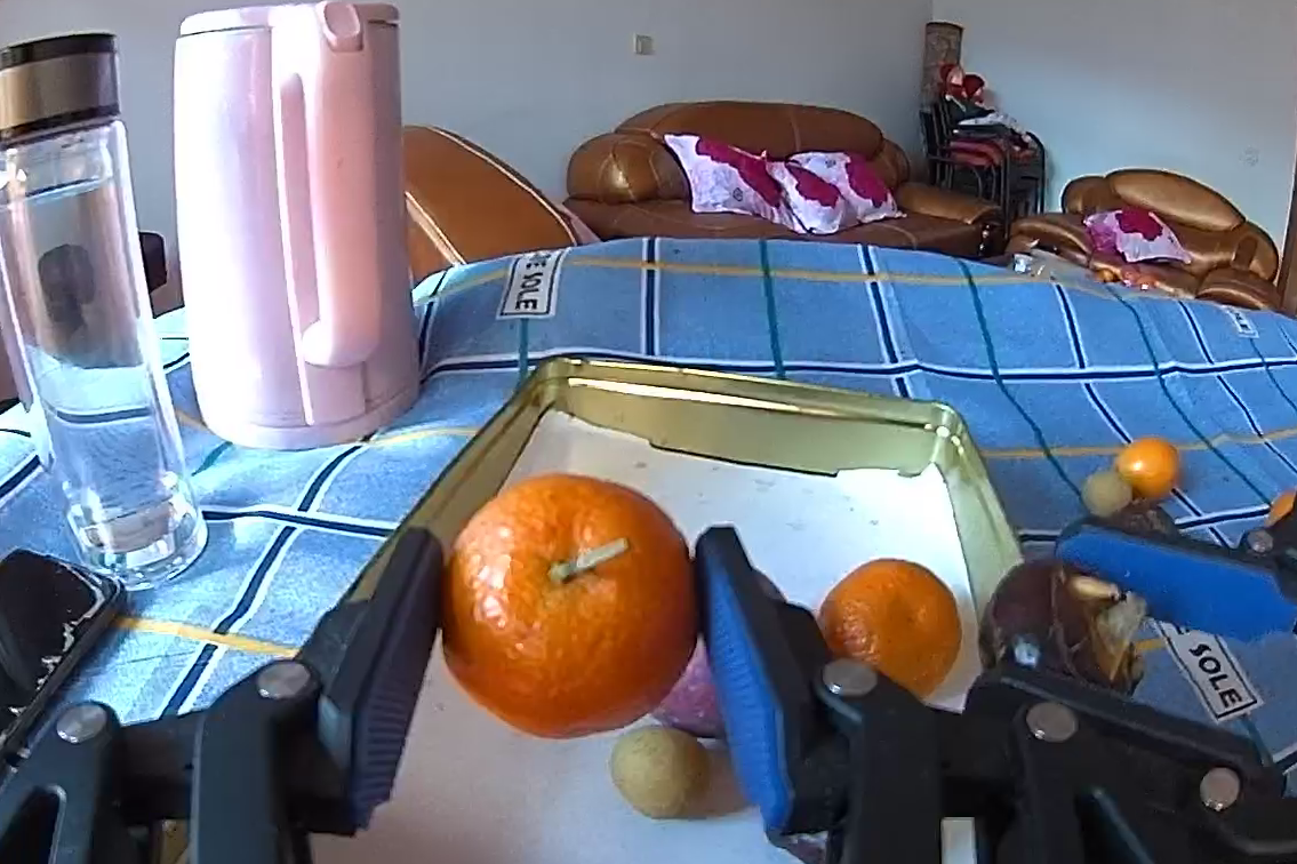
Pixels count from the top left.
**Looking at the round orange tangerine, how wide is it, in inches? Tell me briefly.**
1.6 inches wide.

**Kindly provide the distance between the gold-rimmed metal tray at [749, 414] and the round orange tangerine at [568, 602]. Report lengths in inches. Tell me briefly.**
Around 9.0 inches.

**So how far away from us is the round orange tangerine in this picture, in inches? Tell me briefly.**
I'd estimate 3.9 inches.

